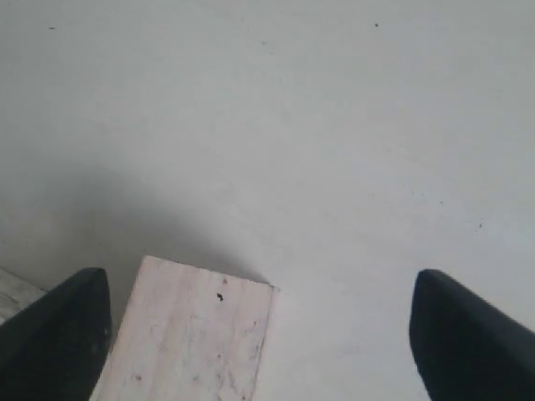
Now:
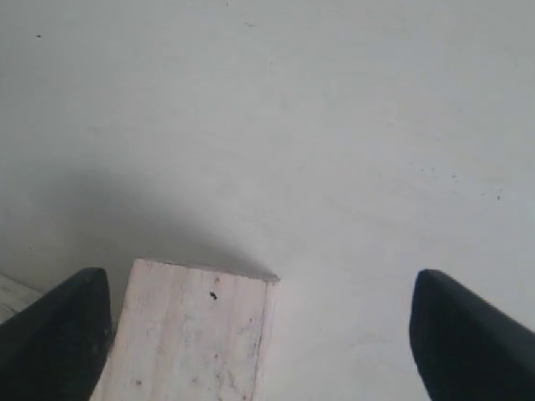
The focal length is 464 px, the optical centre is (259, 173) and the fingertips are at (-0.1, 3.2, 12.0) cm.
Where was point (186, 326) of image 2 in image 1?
[190, 325]
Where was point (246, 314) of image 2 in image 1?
[251, 317]
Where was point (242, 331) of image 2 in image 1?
[245, 333]
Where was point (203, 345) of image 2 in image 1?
[206, 345]
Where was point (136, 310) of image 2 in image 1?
[141, 307]
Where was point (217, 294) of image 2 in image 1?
[224, 296]
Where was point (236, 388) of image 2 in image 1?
[236, 388]
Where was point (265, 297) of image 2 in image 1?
[271, 302]
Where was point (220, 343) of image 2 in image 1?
[223, 344]
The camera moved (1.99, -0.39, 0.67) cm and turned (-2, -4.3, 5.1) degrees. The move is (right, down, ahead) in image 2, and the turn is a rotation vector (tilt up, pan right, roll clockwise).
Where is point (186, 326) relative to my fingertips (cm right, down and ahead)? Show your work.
Match in image 1: (190, 325)
Lens distortion: small
With the camera's turn undone = (190, 325) rotated by (2, 4.3, -5.1) degrees = (239, 310)
Parallax in x = 239 - 186 = 53 px
Pixels from centre = 239 - 259 = -20 px
Depth = (focal length * move right - pixels from centre * move ahead) / parallax = (464 * 1.99 - (-20) * 0.67) / 53 = (923.36 - (-13.4)) / 53 = 936.76 / 53 = 17.7 cm
Right of the camera = (x - centre x) * depth / focal length = (186 - 259) * 17.7 / 464 = -2.8 cm
Down from the camera = (y - centre y) * depth / focal length = (326 - 173) * 17.7 / 464 = 5.8 cm
Offset = (right, down, depth) - fingertips = (-2.8, 5.8, 17.7) - (-0.1, 3.2, 12.0) = (-2.7, 2.6, 5.7) cm
If I closed now, would that point be between the fingertips? no
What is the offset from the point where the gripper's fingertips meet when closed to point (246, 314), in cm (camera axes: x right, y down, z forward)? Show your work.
Match in image 1: (251, 317)
Lens distortion: small
With the camera's turn undone = (251, 317) rotated by (2, 4.3, -5.1) degrees = (298, 298)
Parallax in x = 298 - 246 = 52 px
Pixels from centre = 298 - 259 = 39 px
Depth = (focal length * move right - pixels from centre * move ahead) / parallax = (464 * 1.99 - 39 * 0.67) / 52 = (923.36 - 26.13) / 52 = 897.23 / 52 = 17.3 cm
Right of the camera = (x - centre x) * depth / focal length = (246 - 259) * 17.3 / 464 = -0.5 cm
Down from the camera = (y - centre y) * depth / focal length = (314 - 173) * 17.3 / 464 = 5.3 cm
Offset = (right, down, depth) - fingertips = (-0.5, 5.3, 17.3) - (-0.1, 3.2, 12.0) = (-0.4, 2.1, 5.3) cm
If I closed now, would that point be between the fingertips? no
